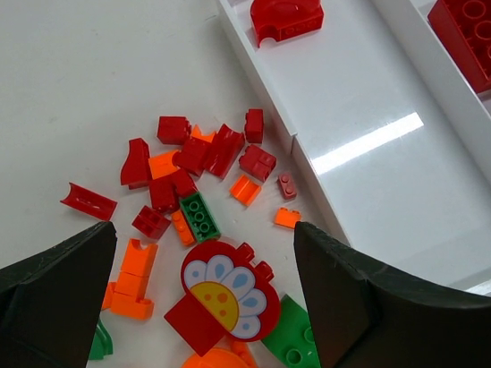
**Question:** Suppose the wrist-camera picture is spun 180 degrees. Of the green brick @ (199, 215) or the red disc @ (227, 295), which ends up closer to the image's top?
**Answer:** The red disc.

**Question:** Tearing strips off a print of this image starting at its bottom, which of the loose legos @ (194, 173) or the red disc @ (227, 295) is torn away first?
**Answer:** The red disc.

